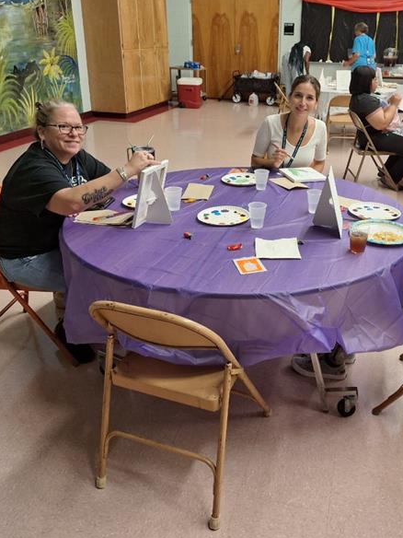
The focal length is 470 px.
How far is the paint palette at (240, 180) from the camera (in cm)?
264.7
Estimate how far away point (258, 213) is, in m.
2.053
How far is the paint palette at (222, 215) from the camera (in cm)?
216.4
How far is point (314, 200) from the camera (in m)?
2.232
